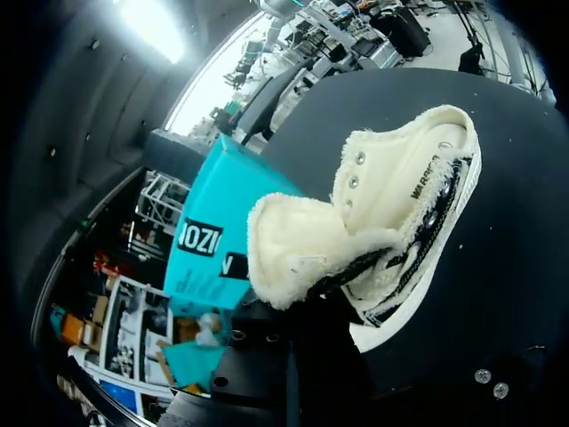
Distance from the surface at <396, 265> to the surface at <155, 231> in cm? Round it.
416 cm or so.

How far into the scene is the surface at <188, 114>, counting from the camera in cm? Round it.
Depth: 400 cm.

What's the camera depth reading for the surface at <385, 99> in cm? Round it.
It's roughly 25 cm from the lens.

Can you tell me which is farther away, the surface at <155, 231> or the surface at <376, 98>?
Probably the surface at <155, 231>.

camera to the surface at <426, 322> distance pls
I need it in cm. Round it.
Looks like 11 cm.

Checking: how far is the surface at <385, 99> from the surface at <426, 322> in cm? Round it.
I'd say 33 cm.

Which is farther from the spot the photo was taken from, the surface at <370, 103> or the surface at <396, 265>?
the surface at <370, 103>

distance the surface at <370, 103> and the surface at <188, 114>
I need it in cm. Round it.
Roughly 544 cm.

